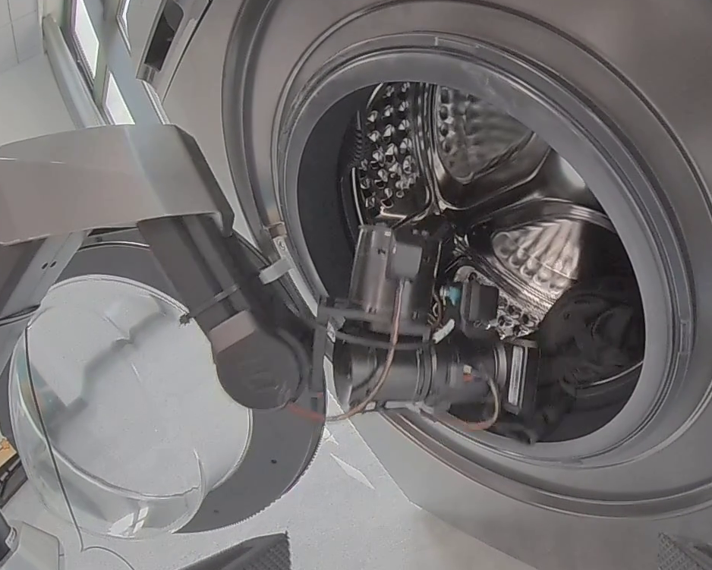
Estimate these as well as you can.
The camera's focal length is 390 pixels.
- Estimate the camera's range to point <417, 68>. (in inches) Return JSON.
- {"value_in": 6.9}
- Please report the distance between the lens and point <196, 351>. (in inches) Return JSON.
- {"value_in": 16.0}
- What's the distance to point <442, 532> from the camera position? (in inches) Return JSON.
- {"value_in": 22.3}
- how far is it point <649, 473> to point <196, 351>
(in inches) Return JSON.
- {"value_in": 16.5}
